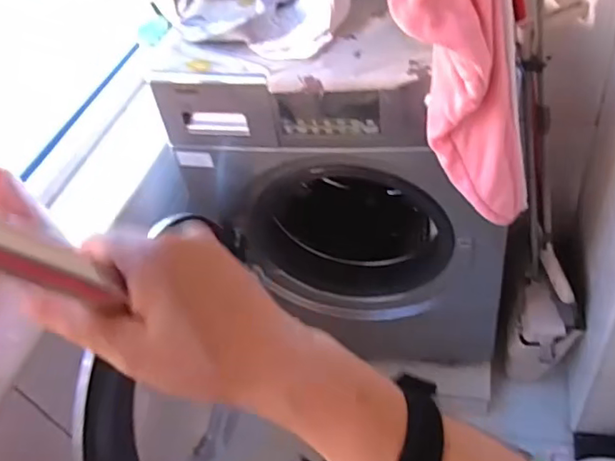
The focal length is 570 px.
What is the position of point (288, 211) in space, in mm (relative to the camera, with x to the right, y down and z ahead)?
(-39, -48, 1371)

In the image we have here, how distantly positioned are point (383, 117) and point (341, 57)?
114 millimetres

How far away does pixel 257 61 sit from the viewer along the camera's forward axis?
89.0cm

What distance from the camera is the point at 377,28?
0.922 m

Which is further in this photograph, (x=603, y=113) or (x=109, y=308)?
(x=603, y=113)

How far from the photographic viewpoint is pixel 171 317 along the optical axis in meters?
0.266

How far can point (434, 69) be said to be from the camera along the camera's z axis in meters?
0.787

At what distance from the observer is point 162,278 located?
268 millimetres

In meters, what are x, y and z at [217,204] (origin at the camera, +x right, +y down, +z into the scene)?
(-0.160, -0.051, 1.080)

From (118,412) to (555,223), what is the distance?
106.1 centimetres

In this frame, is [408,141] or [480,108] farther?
[408,141]

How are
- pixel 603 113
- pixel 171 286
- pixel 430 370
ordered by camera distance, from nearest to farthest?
1. pixel 171 286
2. pixel 603 113
3. pixel 430 370

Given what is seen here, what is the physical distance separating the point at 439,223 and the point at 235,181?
38.4 cm

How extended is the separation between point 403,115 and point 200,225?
0.419 m

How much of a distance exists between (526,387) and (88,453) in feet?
3.306

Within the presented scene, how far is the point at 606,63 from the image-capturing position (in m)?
1.018

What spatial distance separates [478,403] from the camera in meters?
1.371

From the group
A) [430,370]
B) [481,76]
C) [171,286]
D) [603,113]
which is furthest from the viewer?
[430,370]

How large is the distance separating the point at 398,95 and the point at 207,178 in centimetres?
40.9

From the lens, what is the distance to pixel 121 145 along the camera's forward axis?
1.252 meters

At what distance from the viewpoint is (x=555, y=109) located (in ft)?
4.064

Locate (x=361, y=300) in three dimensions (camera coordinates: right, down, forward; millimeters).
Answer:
(120, 148, 1250)

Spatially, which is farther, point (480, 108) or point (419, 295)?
point (419, 295)
